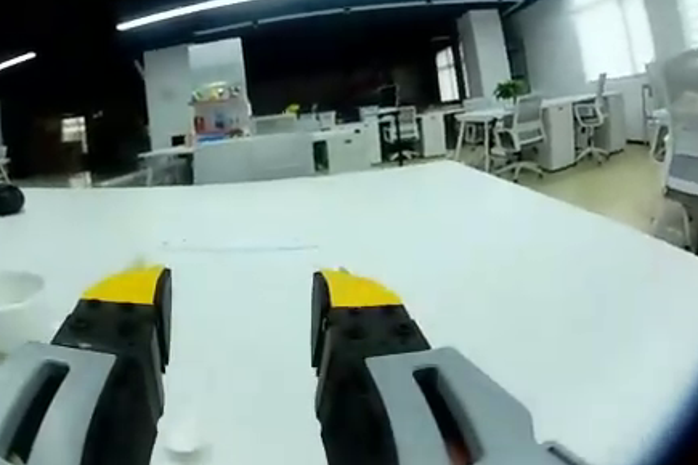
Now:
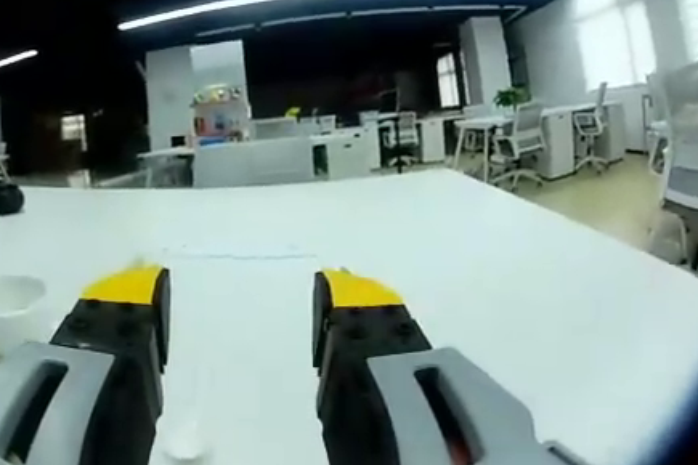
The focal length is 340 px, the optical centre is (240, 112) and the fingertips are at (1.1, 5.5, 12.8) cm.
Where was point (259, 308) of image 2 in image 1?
[259, 302]
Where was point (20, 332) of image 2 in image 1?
[17, 329]
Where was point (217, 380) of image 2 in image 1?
[216, 375]
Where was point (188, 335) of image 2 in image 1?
[188, 333]
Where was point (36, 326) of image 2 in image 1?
[34, 324]
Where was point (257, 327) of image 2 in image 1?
[257, 321]
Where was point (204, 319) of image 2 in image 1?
[204, 314]
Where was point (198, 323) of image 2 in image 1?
[197, 317]
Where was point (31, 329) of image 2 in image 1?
[29, 327]
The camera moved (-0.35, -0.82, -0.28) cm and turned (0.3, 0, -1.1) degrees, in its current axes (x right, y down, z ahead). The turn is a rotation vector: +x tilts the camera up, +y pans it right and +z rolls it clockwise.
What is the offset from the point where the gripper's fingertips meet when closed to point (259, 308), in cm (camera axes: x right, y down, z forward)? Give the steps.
In image 1: (259, 302)
Lens distortion: too large to triangulate
Depth ≈ 33.9 cm
Right of the camera ≈ 2.1 cm
Down from the camera ≈ 22.3 cm
From the fingertips = (right, down, depth) - fingertips = (2.1, 22.3, 33.9) - (1.1, 5.5, 12.8) = (1.0, 16.8, 21.1) cm
Would the fingertips close on that exact spot? no
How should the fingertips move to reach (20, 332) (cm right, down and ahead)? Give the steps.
In image 1: (17, 329)
Lens distortion: too large to triangulate
Depth ≈ 19.6 cm
Right of the camera ≈ -18.7 cm
Down from the camera ≈ 18.7 cm
From the fingertips = (right, down, depth) - fingertips = (-18.7, 18.7, 19.6) - (1.1, 5.5, 12.8) = (-19.8, 13.2, 6.8) cm
Would the fingertips close on that exact spot? no
